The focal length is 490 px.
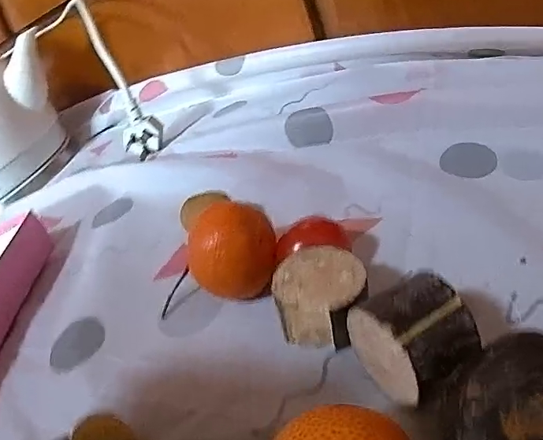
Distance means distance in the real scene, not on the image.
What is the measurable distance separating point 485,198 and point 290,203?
97 millimetres

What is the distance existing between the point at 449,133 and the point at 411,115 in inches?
0.95

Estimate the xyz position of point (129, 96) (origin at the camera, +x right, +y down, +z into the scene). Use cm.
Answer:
(-11.6, -10.5, 37.9)

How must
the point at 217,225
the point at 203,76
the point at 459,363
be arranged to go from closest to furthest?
the point at 459,363, the point at 217,225, the point at 203,76

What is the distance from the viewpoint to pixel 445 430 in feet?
0.33

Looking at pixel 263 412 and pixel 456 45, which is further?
pixel 456 45

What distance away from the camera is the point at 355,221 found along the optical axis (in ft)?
0.73

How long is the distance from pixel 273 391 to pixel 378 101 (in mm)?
189

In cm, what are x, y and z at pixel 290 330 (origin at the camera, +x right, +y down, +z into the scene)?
(0.6, 3.9, 16.7)

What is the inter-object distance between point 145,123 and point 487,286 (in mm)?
305

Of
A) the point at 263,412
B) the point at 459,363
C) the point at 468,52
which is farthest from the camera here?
the point at 468,52

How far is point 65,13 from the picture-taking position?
0.48m

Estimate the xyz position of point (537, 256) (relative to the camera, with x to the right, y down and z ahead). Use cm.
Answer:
(10.5, 1.0, 17.2)

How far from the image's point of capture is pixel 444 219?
20.8 centimetres

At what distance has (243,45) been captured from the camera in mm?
463

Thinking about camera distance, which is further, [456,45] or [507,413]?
[456,45]

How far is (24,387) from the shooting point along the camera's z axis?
196 millimetres

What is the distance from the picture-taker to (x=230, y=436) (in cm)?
14.5

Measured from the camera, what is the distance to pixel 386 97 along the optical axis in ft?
0.92

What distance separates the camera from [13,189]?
1.463ft

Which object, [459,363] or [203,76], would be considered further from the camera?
[203,76]

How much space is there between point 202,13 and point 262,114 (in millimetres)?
164

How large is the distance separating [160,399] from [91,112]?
1.424 feet
